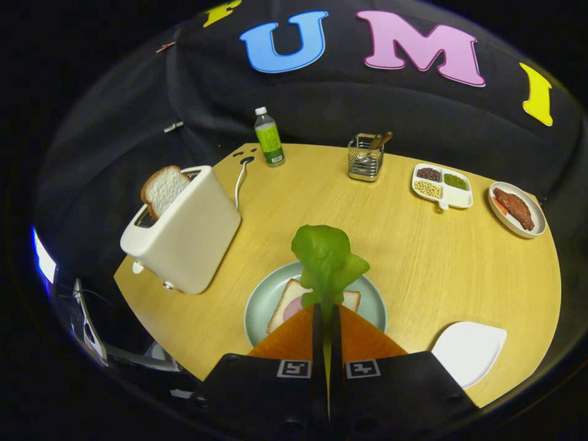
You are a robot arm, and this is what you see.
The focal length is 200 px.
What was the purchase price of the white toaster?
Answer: The price of the toaster cannot be determined from the photo.
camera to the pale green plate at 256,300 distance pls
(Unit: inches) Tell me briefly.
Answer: 11 in, roughly.
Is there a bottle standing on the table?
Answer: Yes, there is.
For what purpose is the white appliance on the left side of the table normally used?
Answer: It is normally used for toasting slices of bread.
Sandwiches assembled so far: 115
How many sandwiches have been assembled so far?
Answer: 115 sandwiches.
